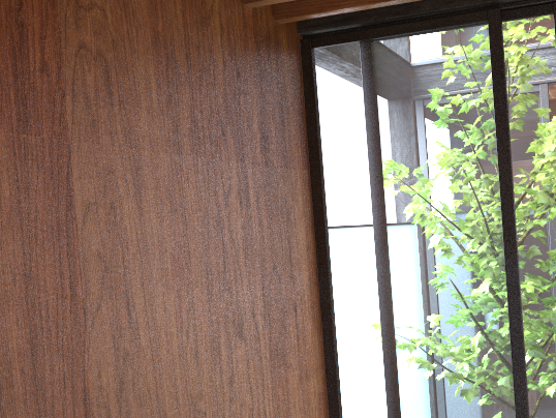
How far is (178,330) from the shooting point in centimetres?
245

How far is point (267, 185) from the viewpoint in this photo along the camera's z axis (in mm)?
3169

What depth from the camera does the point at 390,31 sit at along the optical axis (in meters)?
3.52

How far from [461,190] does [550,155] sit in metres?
0.34

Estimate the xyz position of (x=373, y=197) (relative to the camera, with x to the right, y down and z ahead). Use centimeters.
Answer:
(37, -4, 354)

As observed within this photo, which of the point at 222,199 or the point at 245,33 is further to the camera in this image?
the point at 245,33

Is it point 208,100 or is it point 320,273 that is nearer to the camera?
point 208,100

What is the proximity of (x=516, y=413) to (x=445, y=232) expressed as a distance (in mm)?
717

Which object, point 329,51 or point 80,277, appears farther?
point 329,51

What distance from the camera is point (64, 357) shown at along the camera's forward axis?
195cm

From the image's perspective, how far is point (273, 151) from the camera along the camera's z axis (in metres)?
3.25

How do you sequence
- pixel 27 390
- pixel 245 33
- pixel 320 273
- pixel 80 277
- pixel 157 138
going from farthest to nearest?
pixel 320 273, pixel 245 33, pixel 157 138, pixel 80 277, pixel 27 390

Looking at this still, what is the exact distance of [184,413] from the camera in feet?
8.01

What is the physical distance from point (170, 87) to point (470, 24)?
4.51 ft

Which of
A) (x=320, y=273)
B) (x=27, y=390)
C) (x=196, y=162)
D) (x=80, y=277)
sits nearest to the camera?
(x=27, y=390)

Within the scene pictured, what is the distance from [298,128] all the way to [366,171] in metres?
0.31

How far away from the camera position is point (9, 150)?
1.85m

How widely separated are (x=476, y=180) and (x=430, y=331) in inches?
23.4

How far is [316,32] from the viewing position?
3628 millimetres

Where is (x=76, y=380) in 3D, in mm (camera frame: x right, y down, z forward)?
(-439, 374, 1984)

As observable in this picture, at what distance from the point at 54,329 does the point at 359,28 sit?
2.07 meters

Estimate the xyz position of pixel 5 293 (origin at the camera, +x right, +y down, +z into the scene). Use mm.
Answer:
(-533, 165, 1788)

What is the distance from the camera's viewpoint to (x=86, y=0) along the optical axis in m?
2.18
